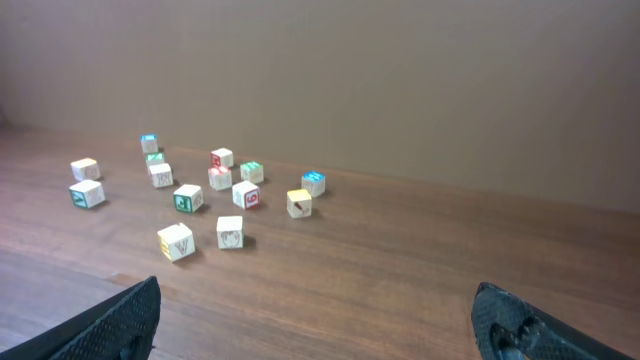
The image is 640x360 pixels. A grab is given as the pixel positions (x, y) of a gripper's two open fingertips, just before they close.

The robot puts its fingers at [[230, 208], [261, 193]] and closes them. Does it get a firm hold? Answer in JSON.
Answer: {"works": true}

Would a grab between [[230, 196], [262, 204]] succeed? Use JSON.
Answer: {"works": true}

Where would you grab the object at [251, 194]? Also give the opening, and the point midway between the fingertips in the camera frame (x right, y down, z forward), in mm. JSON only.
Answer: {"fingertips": [[226, 201], [266, 198]], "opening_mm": 61, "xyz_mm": [-110, 33, 510]}

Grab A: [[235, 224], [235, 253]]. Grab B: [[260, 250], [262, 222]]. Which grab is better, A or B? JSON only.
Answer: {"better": "A", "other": "misses"}

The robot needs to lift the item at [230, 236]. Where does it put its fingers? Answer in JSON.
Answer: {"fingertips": [[210, 239], [251, 236]]}

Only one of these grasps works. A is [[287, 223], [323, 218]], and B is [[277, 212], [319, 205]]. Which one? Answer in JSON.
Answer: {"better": "B", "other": "misses"}

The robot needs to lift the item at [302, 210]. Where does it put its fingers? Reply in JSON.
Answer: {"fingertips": [[281, 211], [316, 207]]}

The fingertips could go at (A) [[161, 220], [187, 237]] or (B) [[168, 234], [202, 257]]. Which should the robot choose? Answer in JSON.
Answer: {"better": "B", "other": "finger_hits_object"}

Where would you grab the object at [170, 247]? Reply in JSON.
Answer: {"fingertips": [[155, 257], [198, 239]]}

